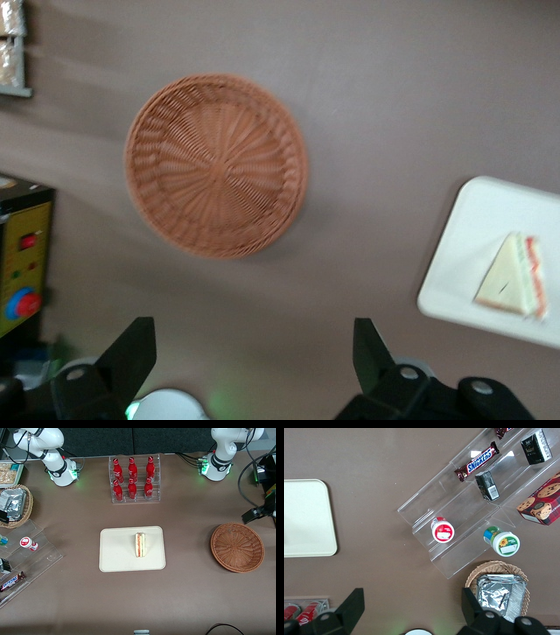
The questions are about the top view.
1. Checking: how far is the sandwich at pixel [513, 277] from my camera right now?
56.2cm
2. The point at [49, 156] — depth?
59.6cm
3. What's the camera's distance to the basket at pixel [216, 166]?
57.2cm
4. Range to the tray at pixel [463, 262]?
60.9cm
